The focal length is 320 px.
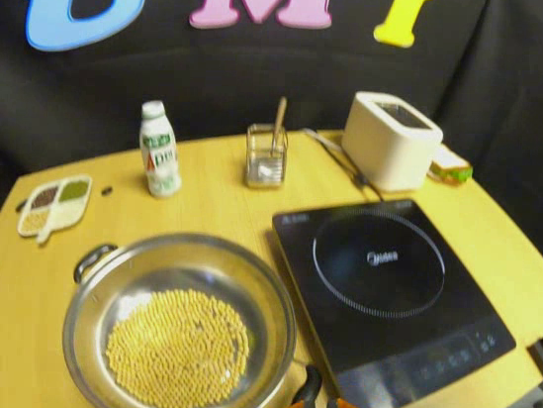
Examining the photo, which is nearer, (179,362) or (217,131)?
(179,362)

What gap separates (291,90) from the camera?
83.7 cm

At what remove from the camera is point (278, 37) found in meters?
0.713

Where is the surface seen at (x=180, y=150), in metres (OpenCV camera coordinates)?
(-0.228, -0.158, 0.764)

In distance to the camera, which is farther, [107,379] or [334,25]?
[334,25]

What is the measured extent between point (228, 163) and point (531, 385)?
75.7 cm

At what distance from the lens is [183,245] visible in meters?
0.385

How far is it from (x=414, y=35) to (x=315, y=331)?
0.975 meters

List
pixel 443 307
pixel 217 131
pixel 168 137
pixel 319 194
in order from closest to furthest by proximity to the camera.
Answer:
pixel 443 307 → pixel 168 137 → pixel 319 194 → pixel 217 131

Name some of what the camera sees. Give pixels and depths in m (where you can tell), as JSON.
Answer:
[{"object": "stick", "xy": [279, 118], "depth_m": 0.630}, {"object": "small bottle", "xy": [159, 149], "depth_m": 0.534}, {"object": "steel pot", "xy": [178, 332], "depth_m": 0.341}, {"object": "white toaster", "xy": [391, 139], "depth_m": 0.552}, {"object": "divided dish", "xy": [54, 205], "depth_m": 0.553}, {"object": "wooden table", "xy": [10, 391]}]

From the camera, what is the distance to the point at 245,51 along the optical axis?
28.31 inches

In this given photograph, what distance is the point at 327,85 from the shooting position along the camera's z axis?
856 millimetres

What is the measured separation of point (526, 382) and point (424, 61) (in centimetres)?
102.9

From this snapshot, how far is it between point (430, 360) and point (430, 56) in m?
1.012

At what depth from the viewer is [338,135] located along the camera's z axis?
2.852 ft

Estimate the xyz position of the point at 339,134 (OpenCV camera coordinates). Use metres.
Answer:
(0.188, -0.232, 0.878)

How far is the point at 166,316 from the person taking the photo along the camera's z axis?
1.162 feet

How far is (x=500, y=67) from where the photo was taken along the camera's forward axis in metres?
0.687
